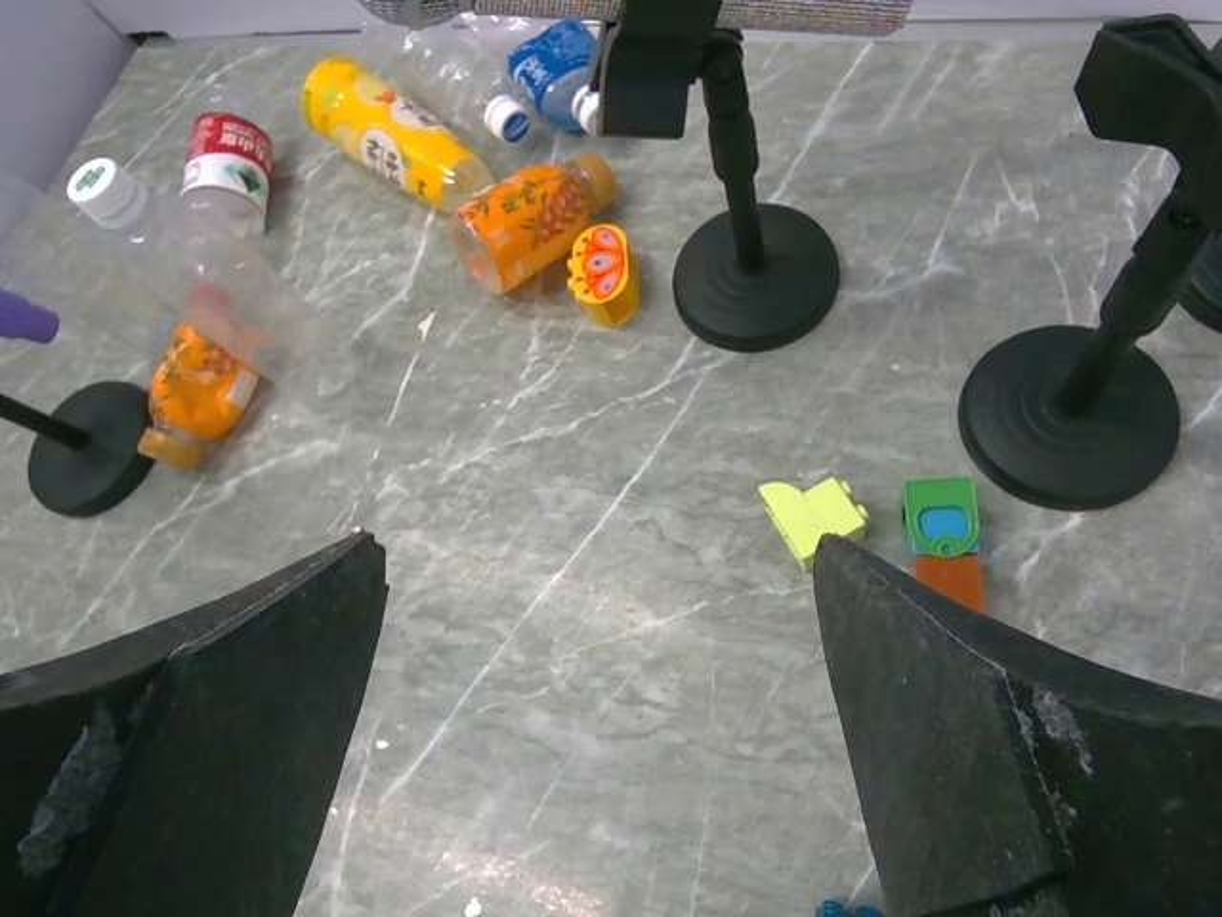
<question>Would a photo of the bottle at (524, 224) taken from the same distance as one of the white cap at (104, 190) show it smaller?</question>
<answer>No</answer>
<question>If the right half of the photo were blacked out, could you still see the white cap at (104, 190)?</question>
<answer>Yes</answer>
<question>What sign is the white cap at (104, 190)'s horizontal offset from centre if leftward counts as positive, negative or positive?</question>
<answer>Positive</answer>
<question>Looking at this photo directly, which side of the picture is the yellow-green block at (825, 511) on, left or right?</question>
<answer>Right</answer>
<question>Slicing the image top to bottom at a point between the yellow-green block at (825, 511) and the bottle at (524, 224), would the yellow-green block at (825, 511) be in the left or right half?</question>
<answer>Right</answer>
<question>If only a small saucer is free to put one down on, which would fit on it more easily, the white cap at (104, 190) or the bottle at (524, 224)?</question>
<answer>The white cap</answer>
